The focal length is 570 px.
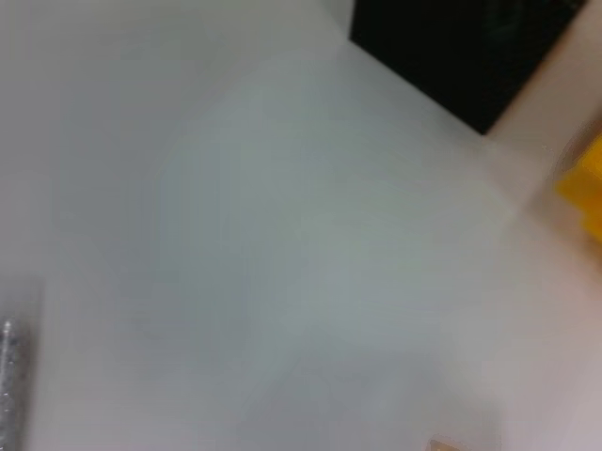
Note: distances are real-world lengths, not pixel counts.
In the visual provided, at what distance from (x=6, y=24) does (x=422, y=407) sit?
228mm

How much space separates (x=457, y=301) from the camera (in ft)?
0.707

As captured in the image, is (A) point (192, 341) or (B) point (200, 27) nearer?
(A) point (192, 341)

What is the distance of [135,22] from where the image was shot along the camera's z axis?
24.4 centimetres

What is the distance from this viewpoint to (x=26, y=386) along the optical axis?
202 mm

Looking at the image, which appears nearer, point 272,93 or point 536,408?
point 536,408

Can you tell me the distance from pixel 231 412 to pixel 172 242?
0.219ft

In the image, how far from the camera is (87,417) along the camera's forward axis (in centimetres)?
20.1

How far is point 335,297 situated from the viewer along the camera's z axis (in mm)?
215

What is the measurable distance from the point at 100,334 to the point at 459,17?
16.6cm

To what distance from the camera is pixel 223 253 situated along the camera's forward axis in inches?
8.58

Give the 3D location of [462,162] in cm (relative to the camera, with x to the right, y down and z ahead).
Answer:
(6.3, -2.6, 23.1)

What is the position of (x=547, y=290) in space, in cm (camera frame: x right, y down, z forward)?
(9.1, 2.4, 21.8)

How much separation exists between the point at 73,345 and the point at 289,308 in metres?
0.079

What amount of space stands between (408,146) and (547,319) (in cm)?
8.5

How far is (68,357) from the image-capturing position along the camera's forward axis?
206 mm

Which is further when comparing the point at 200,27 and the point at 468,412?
the point at 200,27

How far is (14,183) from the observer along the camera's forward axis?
22.3 centimetres

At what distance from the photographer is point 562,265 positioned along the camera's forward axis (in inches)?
8.68

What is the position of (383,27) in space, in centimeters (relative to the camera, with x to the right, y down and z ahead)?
(2.9, -7.6, 21.7)

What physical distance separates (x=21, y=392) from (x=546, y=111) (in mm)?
228
